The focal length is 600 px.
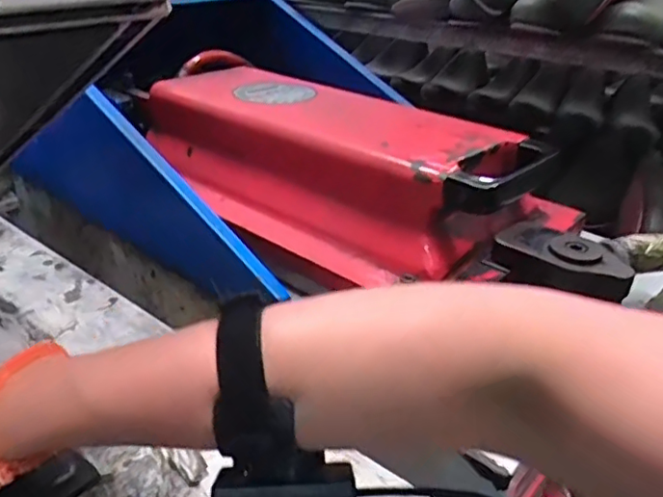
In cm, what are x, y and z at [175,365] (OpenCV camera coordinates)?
(-6.8, 5.1, 26.4)

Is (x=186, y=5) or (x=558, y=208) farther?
(x=186, y=5)

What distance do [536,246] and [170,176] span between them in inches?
13.23

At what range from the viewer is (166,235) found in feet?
1.937

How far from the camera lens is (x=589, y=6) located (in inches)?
26.00

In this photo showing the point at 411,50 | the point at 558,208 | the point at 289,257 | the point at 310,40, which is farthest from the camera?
the point at 411,50

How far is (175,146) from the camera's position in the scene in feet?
2.341

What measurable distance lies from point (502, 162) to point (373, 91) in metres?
0.331

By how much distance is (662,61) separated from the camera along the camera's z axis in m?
0.657

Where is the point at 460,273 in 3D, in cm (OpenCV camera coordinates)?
(11.2, 2.1, 52.2)

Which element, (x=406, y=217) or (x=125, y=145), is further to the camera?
(x=125, y=145)

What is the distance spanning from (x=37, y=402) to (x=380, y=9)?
76.5 centimetres

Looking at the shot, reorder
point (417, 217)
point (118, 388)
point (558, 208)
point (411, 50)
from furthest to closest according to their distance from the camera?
point (411, 50) > point (558, 208) > point (417, 217) > point (118, 388)

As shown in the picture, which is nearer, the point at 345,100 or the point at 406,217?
the point at 406,217

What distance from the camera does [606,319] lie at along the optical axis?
26.3cm

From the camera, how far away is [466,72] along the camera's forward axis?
119.7cm

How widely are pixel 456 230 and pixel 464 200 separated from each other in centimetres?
7.2

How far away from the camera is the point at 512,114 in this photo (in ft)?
3.675

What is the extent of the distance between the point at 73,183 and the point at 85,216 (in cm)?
3.9

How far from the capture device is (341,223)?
1.833 ft

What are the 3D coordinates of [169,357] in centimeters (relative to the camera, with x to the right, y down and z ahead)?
(-7.1, 4.8, 26.5)

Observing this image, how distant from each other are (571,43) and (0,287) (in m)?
0.675

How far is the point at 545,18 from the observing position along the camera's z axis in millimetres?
720
